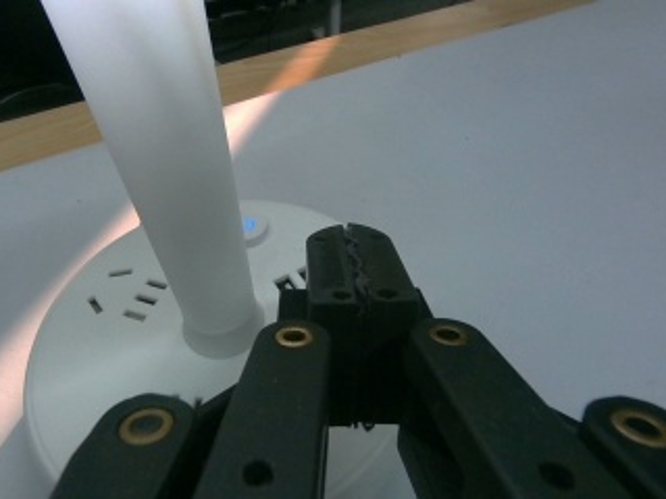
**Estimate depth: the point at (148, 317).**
13.6cm.

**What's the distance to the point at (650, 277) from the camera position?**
19.2cm.

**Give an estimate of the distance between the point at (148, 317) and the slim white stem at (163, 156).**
7.1cm.

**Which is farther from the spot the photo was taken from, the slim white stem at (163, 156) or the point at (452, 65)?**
The point at (452, 65).

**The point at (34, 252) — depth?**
19.4cm.

